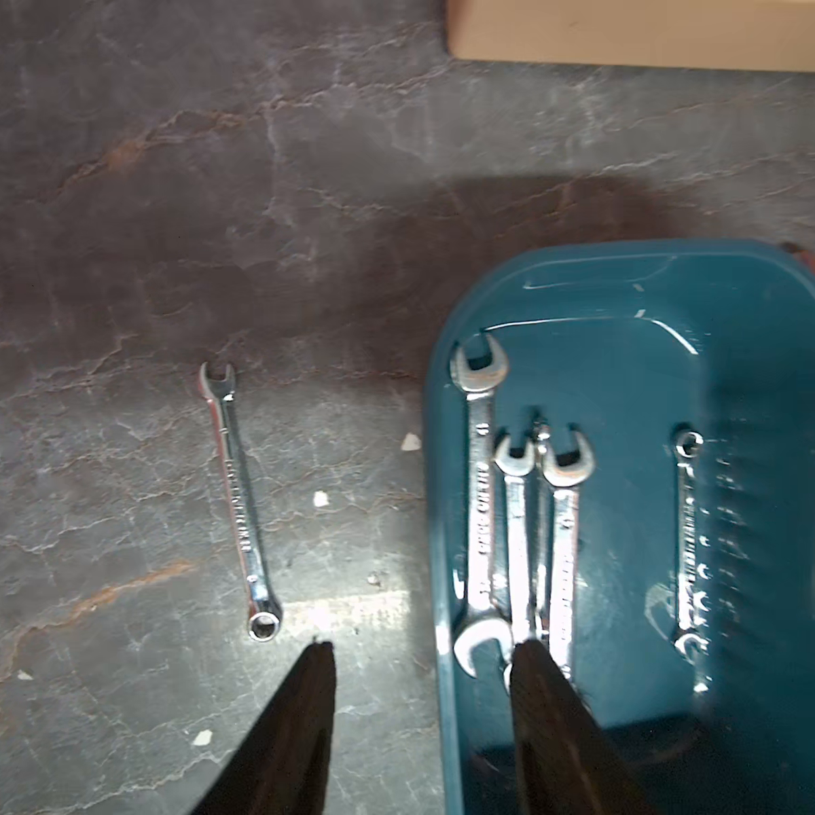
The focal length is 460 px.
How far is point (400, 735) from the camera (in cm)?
22.5
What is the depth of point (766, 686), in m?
0.212
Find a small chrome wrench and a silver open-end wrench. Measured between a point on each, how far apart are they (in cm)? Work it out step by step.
Small chrome wrench: at (688, 439), depth: about 23.5 cm
Silver open-end wrench: at (217, 388), depth: about 20.2 cm
Difference across the image: about 22.9 cm
Depth difference = 23.5 - 20.2 = 3.3 cm
Total distance = sqrt(difference across the image^2 + depth difference^2) = sqrt(22.9^2 + 3.3^2) = 23.1 cm
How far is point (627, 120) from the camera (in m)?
0.226
